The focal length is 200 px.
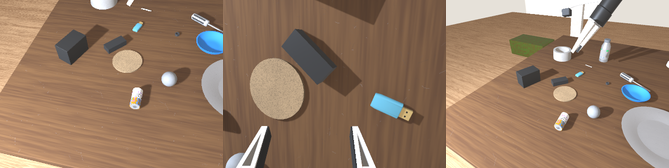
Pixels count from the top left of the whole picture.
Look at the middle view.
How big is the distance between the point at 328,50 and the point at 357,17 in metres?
0.051

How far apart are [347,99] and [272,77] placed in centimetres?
10.8

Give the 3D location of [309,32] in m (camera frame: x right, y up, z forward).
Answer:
(-0.032, 0.064, 0.251)

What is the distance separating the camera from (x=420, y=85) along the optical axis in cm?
22.6

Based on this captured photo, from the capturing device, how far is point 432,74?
22.0 centimetres

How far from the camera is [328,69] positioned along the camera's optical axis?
0.234 m

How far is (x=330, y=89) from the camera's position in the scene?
0.258m

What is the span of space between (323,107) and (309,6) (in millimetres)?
129

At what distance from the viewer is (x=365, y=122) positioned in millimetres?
254

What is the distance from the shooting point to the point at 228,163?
11.62 inches

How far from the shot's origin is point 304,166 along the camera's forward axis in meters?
0.296

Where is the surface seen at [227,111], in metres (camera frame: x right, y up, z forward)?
(-0.172, -0.045, 0.320)

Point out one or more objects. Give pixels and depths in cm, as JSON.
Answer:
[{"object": "plug", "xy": [390, 106], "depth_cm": 23.1}, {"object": "block", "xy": [308, 56], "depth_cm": 23.8}, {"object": "coaster", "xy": [277, 88], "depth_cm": 27.8}]

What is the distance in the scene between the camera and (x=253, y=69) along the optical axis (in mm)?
288
